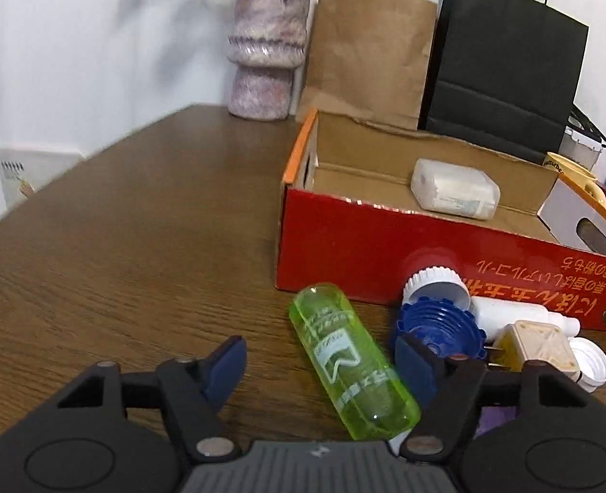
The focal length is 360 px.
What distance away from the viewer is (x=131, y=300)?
0.650 ft

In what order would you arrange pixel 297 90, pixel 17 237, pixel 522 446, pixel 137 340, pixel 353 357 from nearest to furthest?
pixel 522 446 < pixel 353 357 < pixel 137 340 < pixel 17 237 < pixel 297 90

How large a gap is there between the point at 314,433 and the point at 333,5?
621 millimetres

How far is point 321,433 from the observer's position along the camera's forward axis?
0.477 ft

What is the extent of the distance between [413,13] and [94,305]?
1.960 ft

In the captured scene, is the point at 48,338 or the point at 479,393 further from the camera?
the point at 48,338

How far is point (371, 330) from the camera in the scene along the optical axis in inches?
7.97

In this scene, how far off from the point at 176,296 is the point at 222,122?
1.339ft

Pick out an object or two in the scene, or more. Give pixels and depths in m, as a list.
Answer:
- red cardboard box (371,246): 0.196 m
- white plastic case (455,191): 0.337 m
- black bag (506,69): 0.455 m
- brown paper bag (367,54): 0.528 m
- vase (268,50): 0.499 m
- green spray bottle (352,361): 0.148 m

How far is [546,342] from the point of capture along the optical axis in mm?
162

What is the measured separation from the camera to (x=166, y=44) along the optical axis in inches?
24.45

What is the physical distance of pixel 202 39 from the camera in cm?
61.0

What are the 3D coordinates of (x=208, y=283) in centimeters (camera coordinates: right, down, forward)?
(-6.0, 2.3, 22.1)

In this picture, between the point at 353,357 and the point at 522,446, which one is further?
the point at 353,357

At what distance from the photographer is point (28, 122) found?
2.458 ft

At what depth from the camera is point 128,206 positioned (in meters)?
0.288

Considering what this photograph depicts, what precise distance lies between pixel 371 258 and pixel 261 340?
0.077 meters

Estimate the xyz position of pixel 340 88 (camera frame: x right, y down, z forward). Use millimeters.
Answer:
(61, -269, 566)
